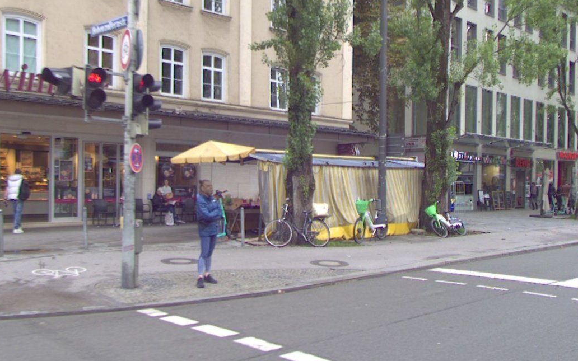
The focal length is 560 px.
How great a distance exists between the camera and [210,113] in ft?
67.1

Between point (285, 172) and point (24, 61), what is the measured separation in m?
8.52

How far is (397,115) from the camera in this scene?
1386 inches

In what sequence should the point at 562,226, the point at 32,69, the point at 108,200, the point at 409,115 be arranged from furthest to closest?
the point at 409,115 > the point at 562,226 > the point at 108,200 > the point at 32,69

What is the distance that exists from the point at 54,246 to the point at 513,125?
106ft

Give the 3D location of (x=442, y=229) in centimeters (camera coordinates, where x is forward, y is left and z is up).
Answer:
(1808, -490, -151)

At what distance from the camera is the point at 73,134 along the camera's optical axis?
55.9 ft

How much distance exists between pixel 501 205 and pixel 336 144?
15868 millimetres

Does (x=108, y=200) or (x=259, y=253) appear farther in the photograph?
(x=108, y=200)

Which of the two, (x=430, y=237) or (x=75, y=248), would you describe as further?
(x=430, y=237)

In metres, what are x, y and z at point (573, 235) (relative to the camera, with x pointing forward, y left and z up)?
(18.23, -9.01, -1.69)

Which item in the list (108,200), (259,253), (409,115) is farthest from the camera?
(409,115)

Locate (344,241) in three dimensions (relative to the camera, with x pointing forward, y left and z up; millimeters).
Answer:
(14679, -1446, -1546)

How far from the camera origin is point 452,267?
1108 cm

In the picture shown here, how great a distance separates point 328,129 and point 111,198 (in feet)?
30.1

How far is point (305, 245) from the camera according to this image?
42.3 feet

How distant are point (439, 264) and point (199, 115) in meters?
9.79

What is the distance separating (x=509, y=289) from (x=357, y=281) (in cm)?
233

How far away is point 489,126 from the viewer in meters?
35.8

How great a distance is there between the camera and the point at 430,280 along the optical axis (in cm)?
948

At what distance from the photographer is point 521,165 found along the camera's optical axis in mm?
38027

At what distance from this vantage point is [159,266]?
32.9ft
